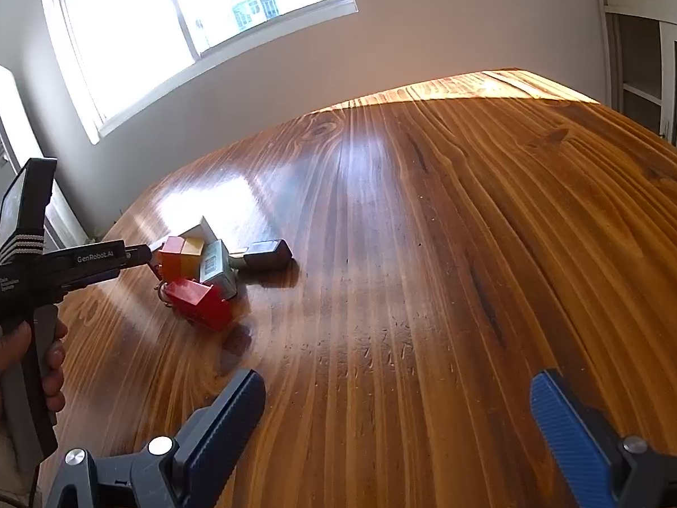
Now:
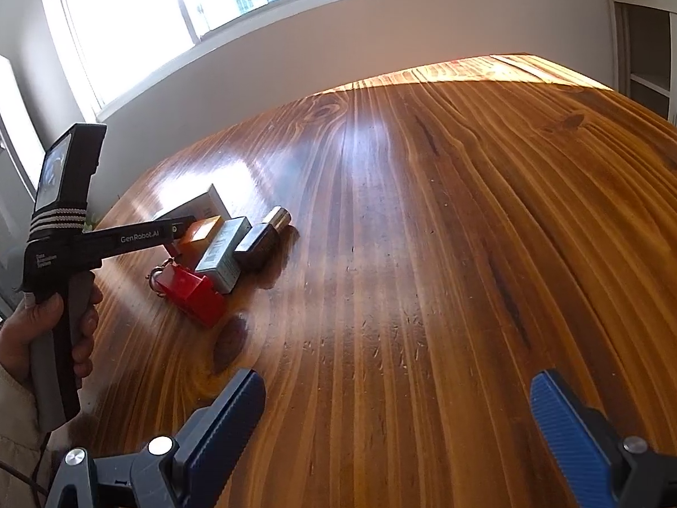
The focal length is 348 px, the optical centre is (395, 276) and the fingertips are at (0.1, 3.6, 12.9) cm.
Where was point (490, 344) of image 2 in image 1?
[468, 344]
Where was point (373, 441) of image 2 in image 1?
[363, 430]
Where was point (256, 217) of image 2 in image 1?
[258, 233]
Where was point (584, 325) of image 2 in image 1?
[556, 325]
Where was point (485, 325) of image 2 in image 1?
[465, 327]
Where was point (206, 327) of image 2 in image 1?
[213, 331]
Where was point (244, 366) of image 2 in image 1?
[246, 367]
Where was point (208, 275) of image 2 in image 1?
[214, 284]
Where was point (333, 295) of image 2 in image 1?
[329, 302]
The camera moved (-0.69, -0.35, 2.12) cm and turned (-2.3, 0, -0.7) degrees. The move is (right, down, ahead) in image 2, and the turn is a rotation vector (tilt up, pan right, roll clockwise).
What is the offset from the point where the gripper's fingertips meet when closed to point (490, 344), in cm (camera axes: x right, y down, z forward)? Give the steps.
Same point in image 1: (468, 344)
Lens distortion: small
With the camera's turn undone = (468, 344) rotated by (2.3, 0, 0.7) degrees = (467, 330)
Parallax in x = 467 − 490 = -23 px
Pixels from centre = 467 − 395 = 72 px
Depth = (focal length × move right − pixels from centre × move ahead) ÷ parallax = (348 × (-0.69) − 72 × 2.12) ÷ (-23) = (-240.12 − 152.64) ÷ (-23) = -392.76 ÷ (-23) = 17.1 cm
Right of the camera ≈ 4.8 cm
Down from the camera ≈ 3.5 cm
From the fingertips = (right, down, depth) − fingertips = (4.8, 3.5, 17.1) − (0.1, 3.6, 12.9) = (4.7, -0.1, 4.2) cm
Between the fingers? no
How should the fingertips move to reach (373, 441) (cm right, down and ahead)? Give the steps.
Same point in image 1: (363, 430)
Lens distortion: noticeable, but triangulation still works here
With the camera's turn undone = (363, 430) rotated by (2.3, 0, 0.7) degrees = (362, 413)
Parallax in y = 413 − 441 = -28 px
Pixels from centre = 413 − 276 = 137 px
Depth = (focal length × move down − pixels from centre × move ahead) ÷ parallax = (348 × (-0.35) − 137 × 2.12) ÷ (-28) = (-121.8 − 290.44) ÷ (-28) = -412.24 ÷ (-28) = 14.7 cm
Right of the camera ≈ -1.0 cm
Down from the camera ≈ 7.6 cm
From the fingertips = (right, down, depth) − fingertips = (-1.0, 7.6, 14.7) − (0.1, 3.6, 12.9) = (-1.1, 4.0, 1.8) cm
Between the fingers? no
